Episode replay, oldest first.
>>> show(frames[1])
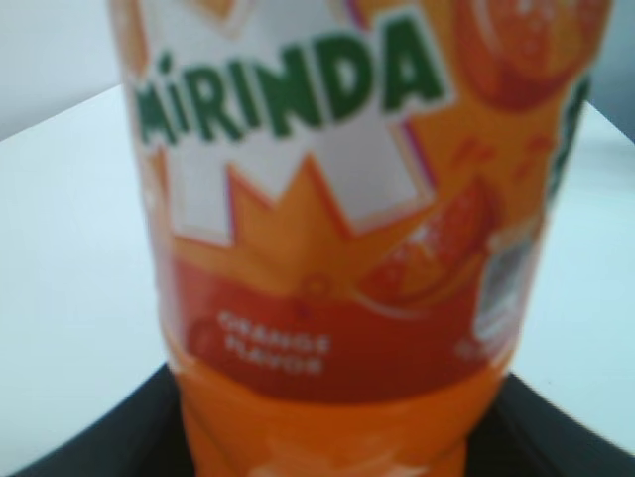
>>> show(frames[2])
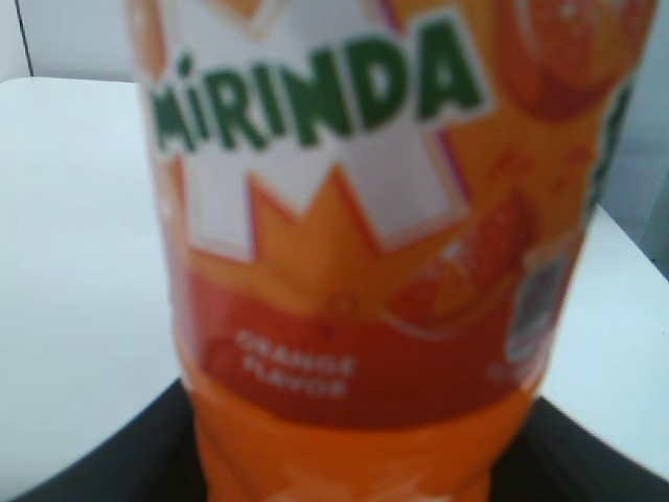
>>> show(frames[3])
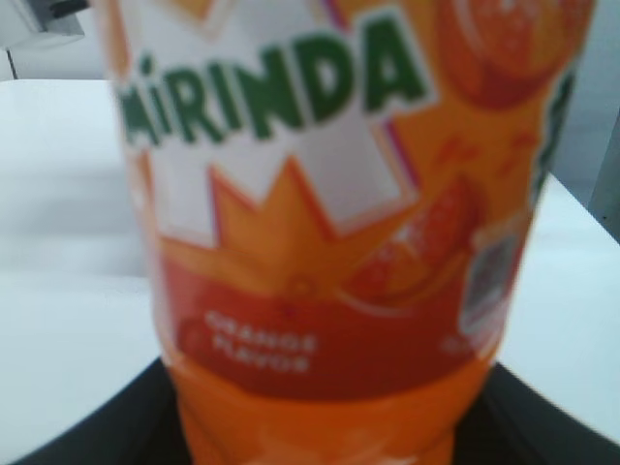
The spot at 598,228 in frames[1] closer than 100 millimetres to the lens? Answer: no
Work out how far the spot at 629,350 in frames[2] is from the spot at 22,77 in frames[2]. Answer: about 696 millimetres
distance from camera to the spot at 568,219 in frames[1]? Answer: about 308 millimetres
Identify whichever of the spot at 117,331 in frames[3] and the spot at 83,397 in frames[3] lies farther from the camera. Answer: the spot at 117,331 in frames[3]
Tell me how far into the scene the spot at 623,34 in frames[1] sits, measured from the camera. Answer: about 599 millimetres
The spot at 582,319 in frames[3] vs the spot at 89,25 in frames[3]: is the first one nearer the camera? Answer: yes
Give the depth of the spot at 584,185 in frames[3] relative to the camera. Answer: about 706 millimetres
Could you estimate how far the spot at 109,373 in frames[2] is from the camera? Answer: about 229 millimetres
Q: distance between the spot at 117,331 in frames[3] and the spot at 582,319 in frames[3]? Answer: about 243 millimetres
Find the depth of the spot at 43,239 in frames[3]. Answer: about 309 millimetres
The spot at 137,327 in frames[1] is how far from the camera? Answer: about 222 millimetres
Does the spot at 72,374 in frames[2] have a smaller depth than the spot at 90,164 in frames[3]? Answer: yes
